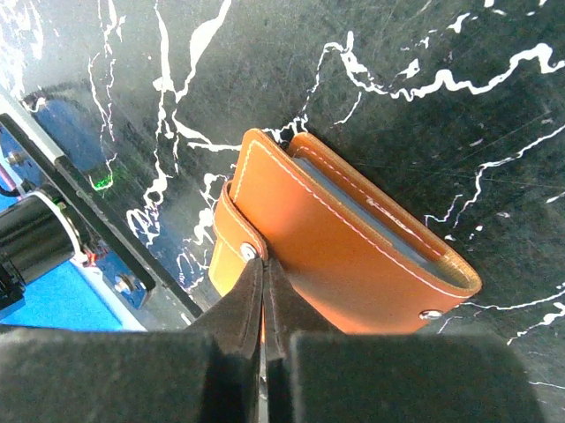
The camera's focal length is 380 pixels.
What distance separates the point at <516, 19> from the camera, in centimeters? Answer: 7.6 centimeters
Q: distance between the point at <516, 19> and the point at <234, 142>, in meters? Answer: 0.096 meters
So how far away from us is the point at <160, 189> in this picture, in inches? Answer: 8.1 inches
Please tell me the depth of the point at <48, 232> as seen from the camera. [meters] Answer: 0.292 meters
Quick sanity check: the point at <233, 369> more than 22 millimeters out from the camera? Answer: yes
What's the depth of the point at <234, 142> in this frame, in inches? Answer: 5.8 inches
